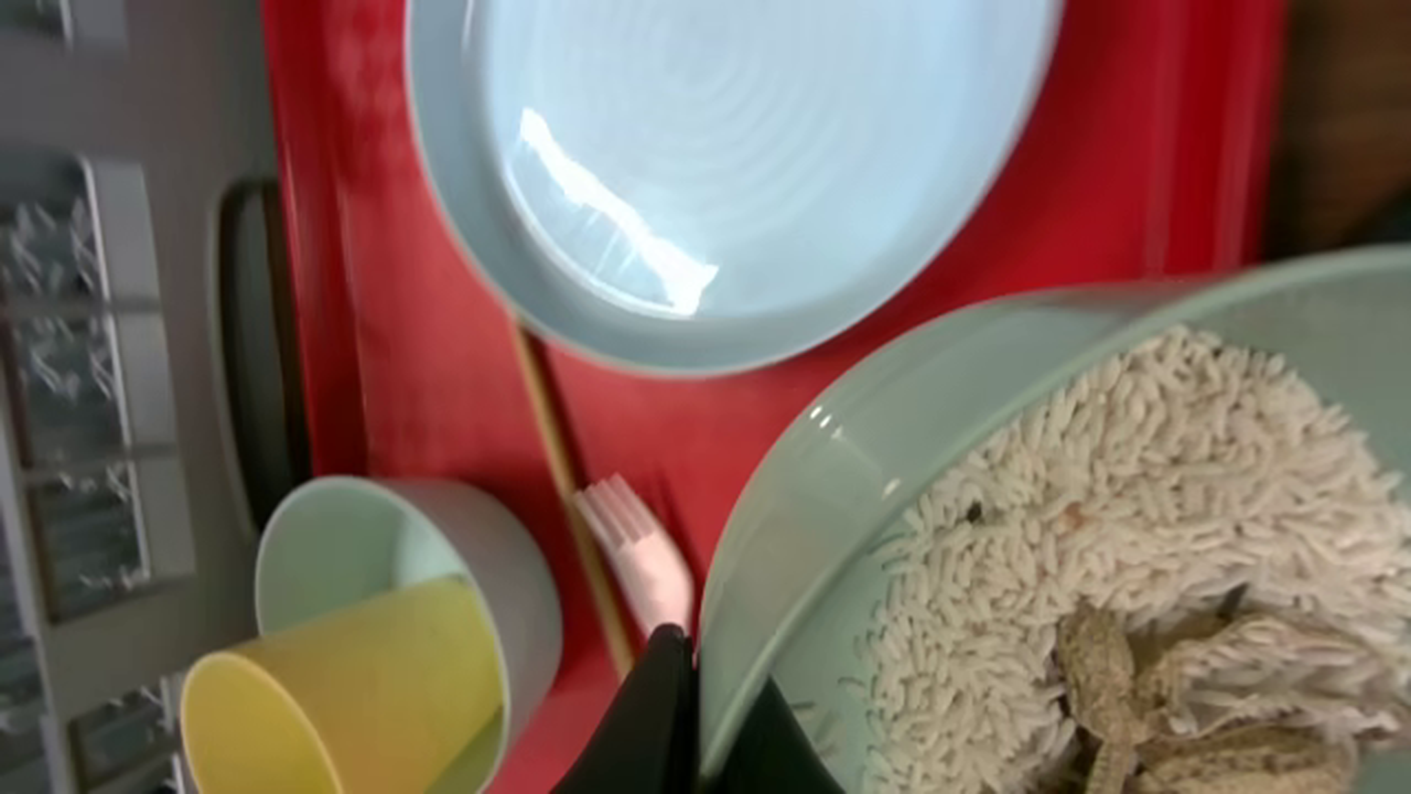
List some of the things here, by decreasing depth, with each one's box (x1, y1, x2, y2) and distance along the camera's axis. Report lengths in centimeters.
- wooden chopstick: [511, 322, 635, 679]; 24.4 cm
- gray plastic crate: [0, 0, 276, 794]; 23.9 cm
- pink fork: [575, 474, 694, 635]; 23.4 cm
- yellow cup: [181, 578, 500, 794]; 20.7 cm
- light blue plate: [408, 0, 1060, 375]; 20.5 cm
- red tray: [265, 0, 1283, 792]; 16.3 cm
- white rice: [847, 329, 1411, 794]; 11.1 cm

